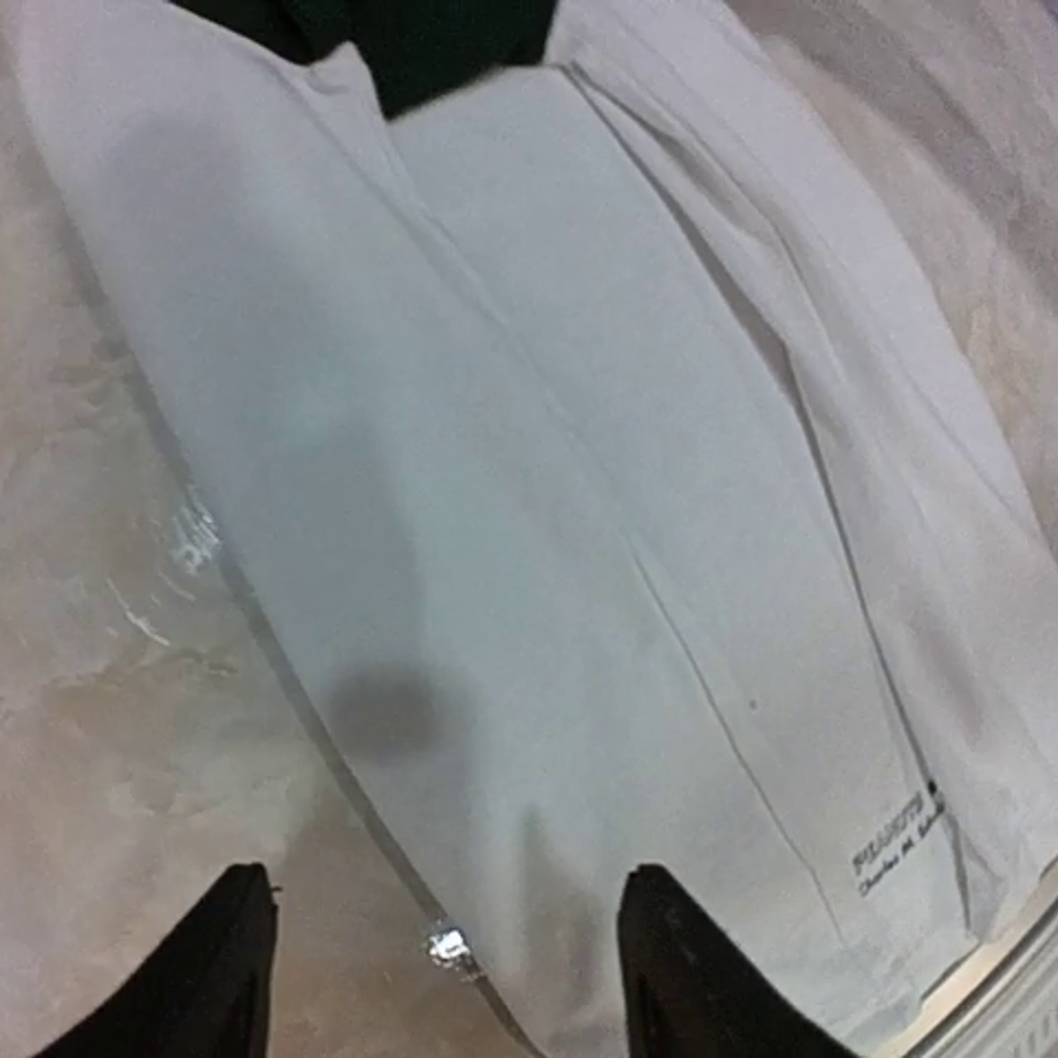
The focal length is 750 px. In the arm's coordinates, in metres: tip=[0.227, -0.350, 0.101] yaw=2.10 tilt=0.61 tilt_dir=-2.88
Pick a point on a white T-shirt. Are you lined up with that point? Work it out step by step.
White T-shirt: at (627, 552)
Going straight down, the gripper lands at: (377, 773)
Offset right in the picture ≈ 0.070 m
Offset up in the picture ≈ 0.060 m
Picture right, in the arm's axes = (cos(yaw), sin(yaw)) = (cos(2.10), sin(2.10)) = (-0.505, 0.863)
Picture up, in the arm's axes = (-sin(yaw), cos(yaw)) = (-0.863, -0.505)
Move = offset right * picture right + offset up * picture up = 0.070 * (-0.505, 0.863) + 0.060 * (-0.863, -0.505) = (-0.087, 0.030) m
New position = tip + move = (0.227, -0.350) + (-0.087, 0.030) = (0.140, -0.320) m
Length of the move = sqrt((-0.087)^2 + 0.030^2) = 0.092 m
Lined up (within 0.02 m)? 0.092 >= 0.02, so no
